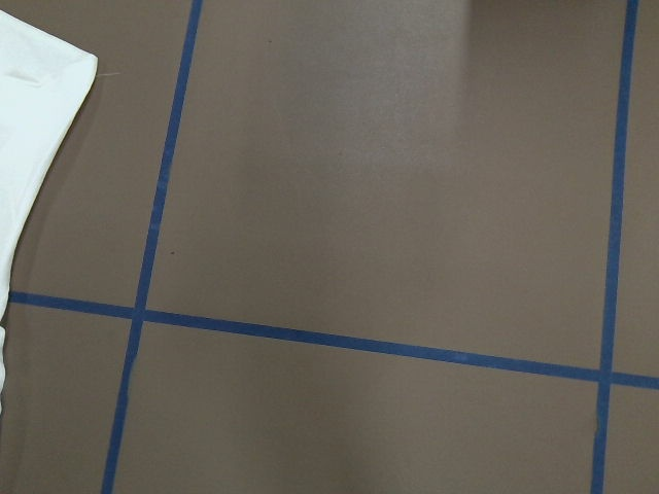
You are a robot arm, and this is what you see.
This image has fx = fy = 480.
how far apart the spot at (638, 114) and the spot at (130, 443)
Use millimetres. Roughly is fine. Just the number.
528
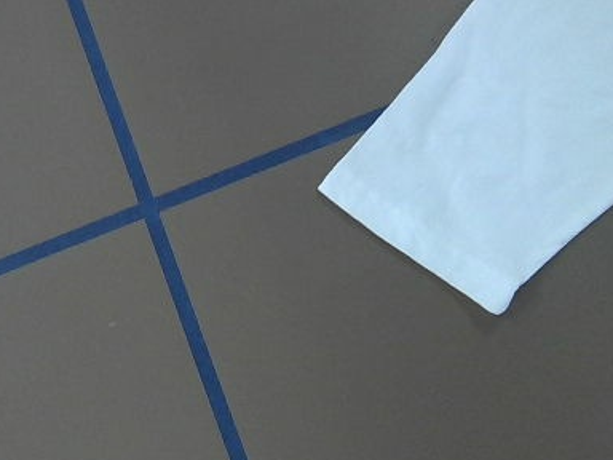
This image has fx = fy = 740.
how far apart the spot at (482, 206) and the spot at (497, 72)
Use millimetres. Roughly is fine. Just the number.
86
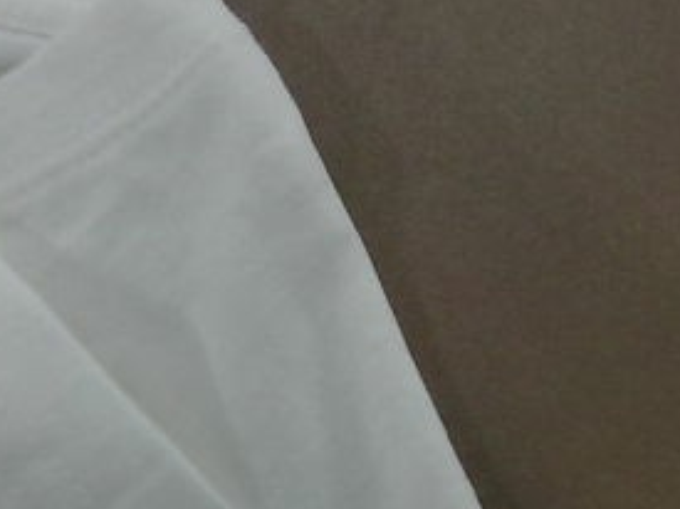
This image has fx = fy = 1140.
how far apart the spot at (50, 305) and the spot at (453, 82)
Use millimetres. Roughly is fine. Just the number.
79
